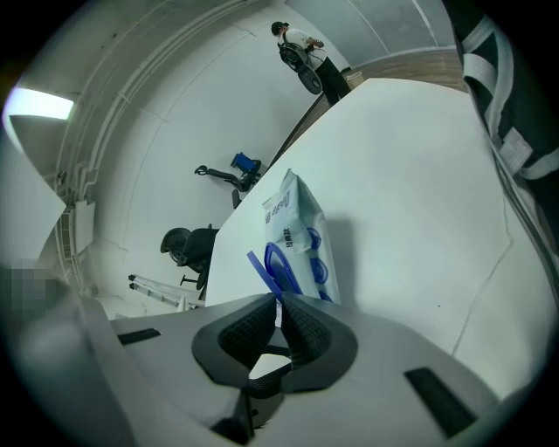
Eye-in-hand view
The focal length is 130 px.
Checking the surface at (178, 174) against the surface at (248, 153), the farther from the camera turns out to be the surface at (248, 153).
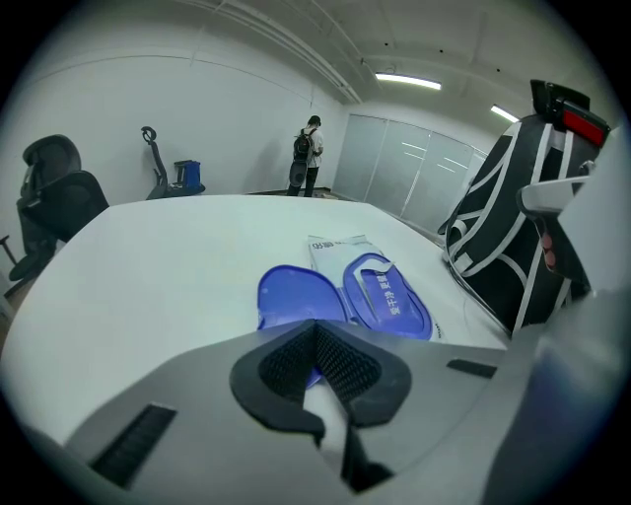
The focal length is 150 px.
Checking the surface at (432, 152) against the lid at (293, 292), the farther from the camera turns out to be the surface at (432, 152).
